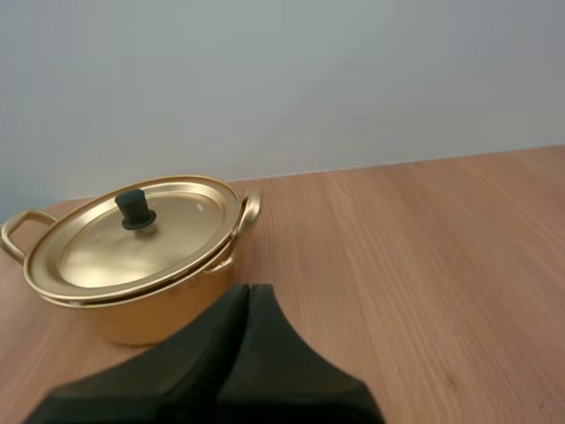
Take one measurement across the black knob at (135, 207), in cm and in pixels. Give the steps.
Actual size ~ 3.0 cm
Edge pixels: (130, 190), (141, 227)
Apparent size = sqrt((141 - 130)**2 + (227 - 190)**2) = 39 px
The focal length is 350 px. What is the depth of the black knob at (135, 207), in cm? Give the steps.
Depth = focal length * actual size / apparent size = 350 * 3.0 / 39 = 26.9 cm
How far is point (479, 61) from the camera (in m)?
0.43
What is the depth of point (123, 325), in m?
0.24
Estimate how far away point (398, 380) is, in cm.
22.7
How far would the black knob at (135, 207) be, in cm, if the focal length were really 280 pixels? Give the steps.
Depth = focal length * actual size / apparent size = 280 * 3.0 / 39 = 21.5 cm
